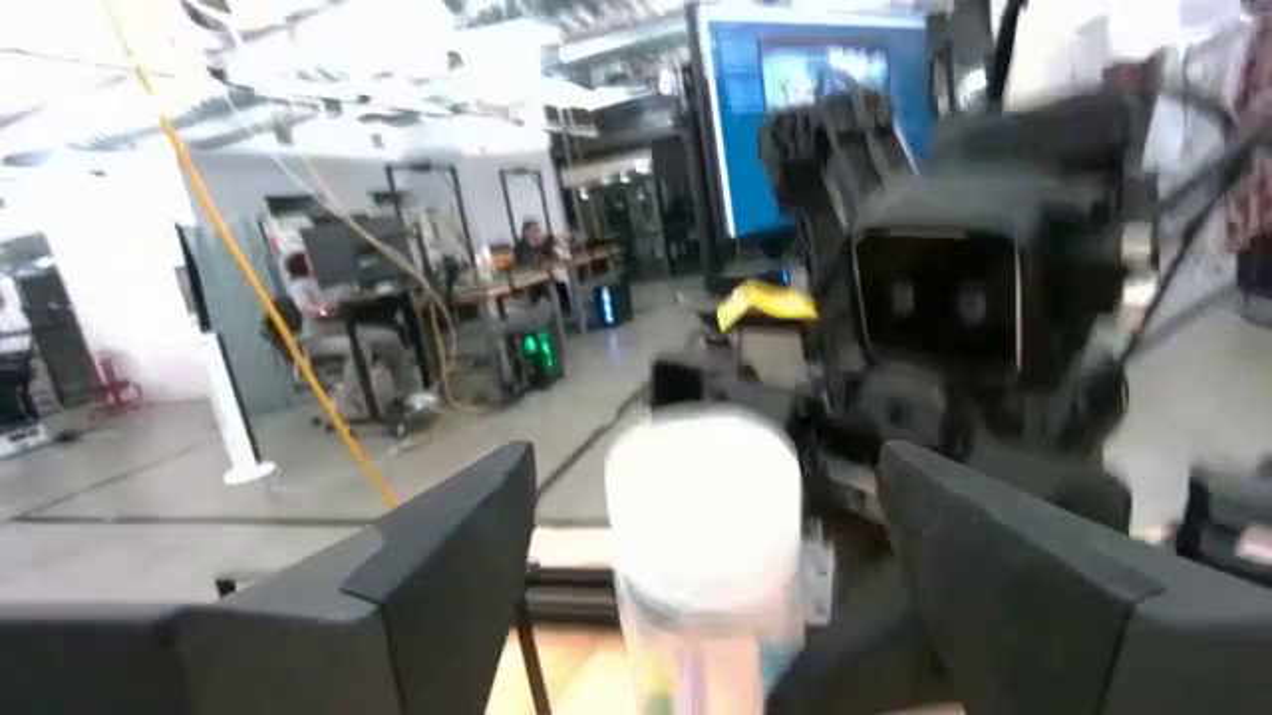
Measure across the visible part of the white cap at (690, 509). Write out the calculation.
True size ~ 3.2 cm
Edges: (609, 509), (799, 509)
Size in pixels = 799 - 609 = 190 px
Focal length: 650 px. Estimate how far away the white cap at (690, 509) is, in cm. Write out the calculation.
Distance from the camera = focal length * true size / size in pixels = 650 * 3.2 / 190 = 10.9 cm
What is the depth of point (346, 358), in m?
4.323
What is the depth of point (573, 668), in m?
0.516
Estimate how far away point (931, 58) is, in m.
1.446
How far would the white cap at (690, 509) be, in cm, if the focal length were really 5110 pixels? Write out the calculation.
Distance from the camera = focal length * true size / size in pixels = 5110 * 3.2 / 190 = 86.1 cm
